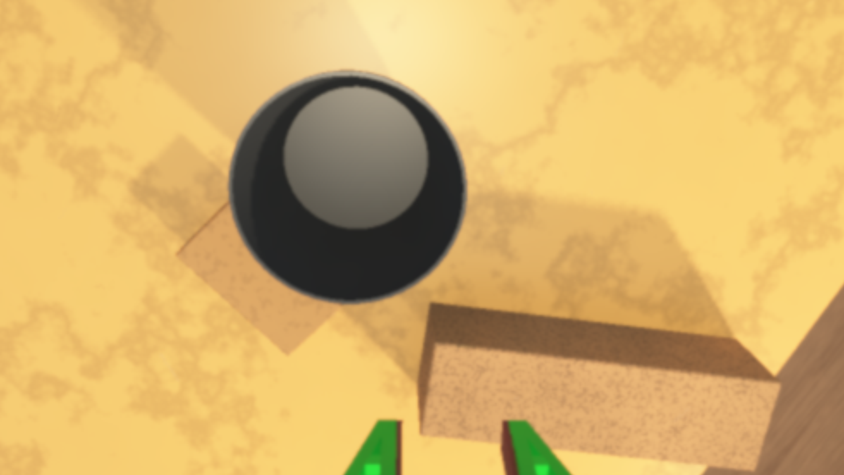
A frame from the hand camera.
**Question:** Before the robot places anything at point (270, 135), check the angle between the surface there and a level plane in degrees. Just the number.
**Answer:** 78

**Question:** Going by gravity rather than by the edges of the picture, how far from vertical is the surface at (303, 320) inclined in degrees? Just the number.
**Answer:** 90

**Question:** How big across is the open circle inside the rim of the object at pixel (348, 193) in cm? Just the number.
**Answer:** 8.1

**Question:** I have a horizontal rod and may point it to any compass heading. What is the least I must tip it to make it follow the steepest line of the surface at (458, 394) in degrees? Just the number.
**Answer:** 0

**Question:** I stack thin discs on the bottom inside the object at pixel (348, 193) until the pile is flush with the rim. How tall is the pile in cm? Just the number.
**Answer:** 6.1

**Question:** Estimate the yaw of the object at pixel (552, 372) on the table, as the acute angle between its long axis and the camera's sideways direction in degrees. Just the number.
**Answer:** 8

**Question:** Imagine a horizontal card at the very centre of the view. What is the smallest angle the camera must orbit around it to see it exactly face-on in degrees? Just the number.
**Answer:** 17

